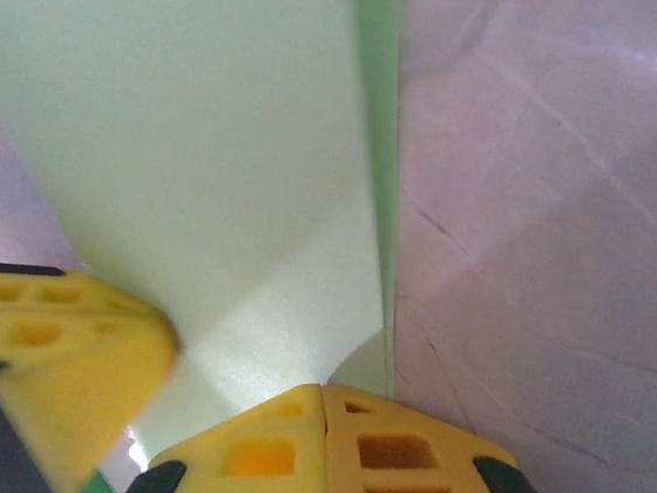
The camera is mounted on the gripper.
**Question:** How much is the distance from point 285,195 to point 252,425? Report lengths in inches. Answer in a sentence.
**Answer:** A string stretched from point 285,195 to point 252,425 would measure 1.5 inches.

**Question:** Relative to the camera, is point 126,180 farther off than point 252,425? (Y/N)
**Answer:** Y

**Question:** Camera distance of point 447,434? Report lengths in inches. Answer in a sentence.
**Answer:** The depth of point 447,434 is 2.7 inches.

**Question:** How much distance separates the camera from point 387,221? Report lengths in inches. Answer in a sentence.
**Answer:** Point 387,221 sits 2.7 inches from the camera.

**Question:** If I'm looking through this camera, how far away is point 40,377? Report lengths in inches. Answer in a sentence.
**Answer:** Measured from the camera, point 40,377 is 3.6 inches away.

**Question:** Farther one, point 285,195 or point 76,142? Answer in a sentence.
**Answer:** In this photo, of point 285,195 and point 76,142, the more distant one is point 76,142.

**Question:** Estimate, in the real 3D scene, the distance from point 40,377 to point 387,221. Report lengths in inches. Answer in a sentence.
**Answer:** The Euclidean distance from point 40,377 to point 387,221 measures 3.0 inches.

